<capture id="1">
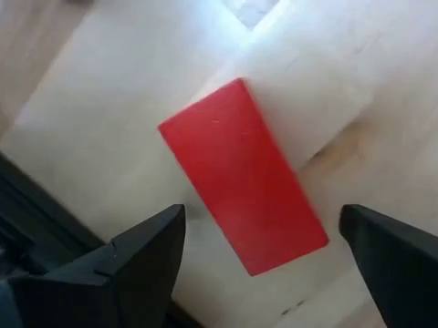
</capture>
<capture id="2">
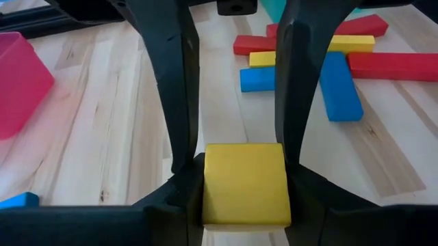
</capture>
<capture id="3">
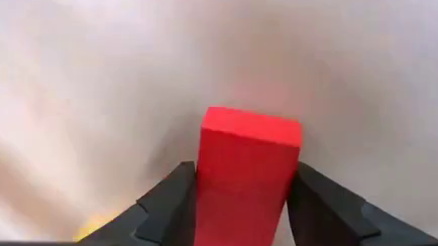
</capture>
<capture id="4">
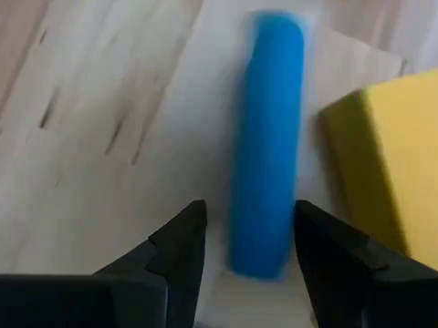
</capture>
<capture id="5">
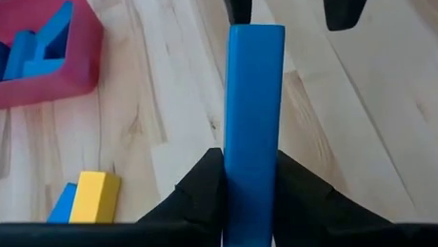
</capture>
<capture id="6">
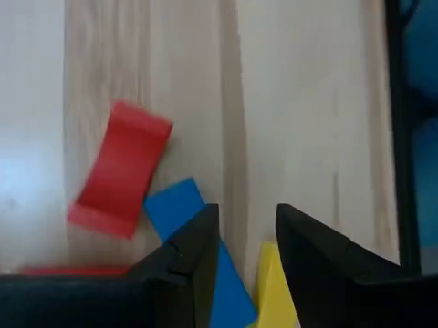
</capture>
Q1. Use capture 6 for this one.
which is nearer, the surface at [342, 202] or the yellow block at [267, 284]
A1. I'd say the yellow block at [267, 284].

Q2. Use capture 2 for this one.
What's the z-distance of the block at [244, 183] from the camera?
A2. The block at [244, 183] sits about 78 millimetres away.

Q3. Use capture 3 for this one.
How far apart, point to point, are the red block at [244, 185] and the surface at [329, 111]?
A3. It comes to 34 millimetres.

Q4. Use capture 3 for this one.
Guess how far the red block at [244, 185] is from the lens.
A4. Looks like 101 millimetres.

